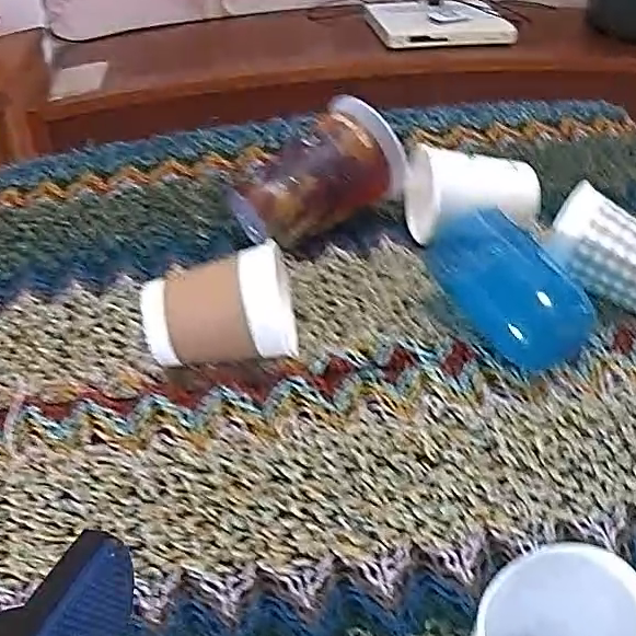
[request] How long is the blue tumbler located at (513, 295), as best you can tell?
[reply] Approximately 0.117 meters.
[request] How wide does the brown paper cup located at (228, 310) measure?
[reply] Approximately 0.058 meters.
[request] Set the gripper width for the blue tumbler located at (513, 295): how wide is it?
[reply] Approximately 0.064 meters.
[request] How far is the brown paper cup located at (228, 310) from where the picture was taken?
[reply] Approximately 0.373 meters.
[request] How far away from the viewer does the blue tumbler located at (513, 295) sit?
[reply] Approximately 0.400 meters.
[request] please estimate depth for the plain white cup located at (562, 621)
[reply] Approximately 0.284 meters.
